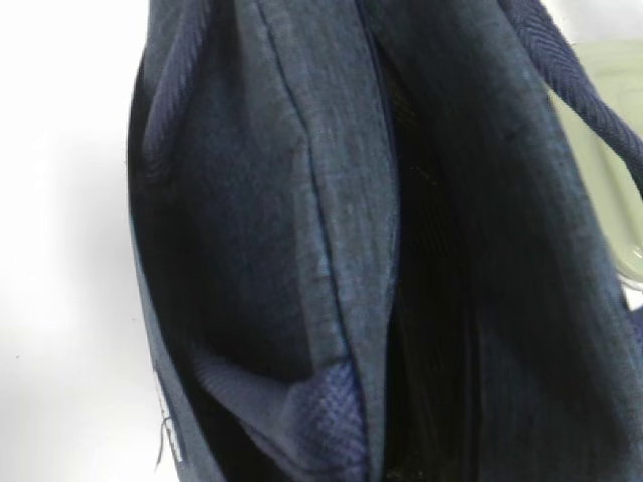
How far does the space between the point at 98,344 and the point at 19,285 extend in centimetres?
6.1

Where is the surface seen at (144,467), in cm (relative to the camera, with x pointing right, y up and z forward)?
(-10.7, -14.2, 29.5)

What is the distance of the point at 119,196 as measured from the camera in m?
0.31

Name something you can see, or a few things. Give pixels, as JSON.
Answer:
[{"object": "lunch box", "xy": [608, 151]}]

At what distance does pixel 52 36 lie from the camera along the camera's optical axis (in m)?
0.33

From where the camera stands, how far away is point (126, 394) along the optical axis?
300 millimetres

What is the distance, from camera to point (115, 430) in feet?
0.97

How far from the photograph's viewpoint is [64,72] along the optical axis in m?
0.32

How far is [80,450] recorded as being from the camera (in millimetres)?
294

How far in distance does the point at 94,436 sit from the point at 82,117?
7.73 inches

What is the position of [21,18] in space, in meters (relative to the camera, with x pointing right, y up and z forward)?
(-0.198, 0.136, 0.324)

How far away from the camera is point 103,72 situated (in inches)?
12.73

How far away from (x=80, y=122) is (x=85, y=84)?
2.5 centimetres

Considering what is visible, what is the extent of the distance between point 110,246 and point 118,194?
33 mm

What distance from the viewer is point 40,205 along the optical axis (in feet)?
1.02
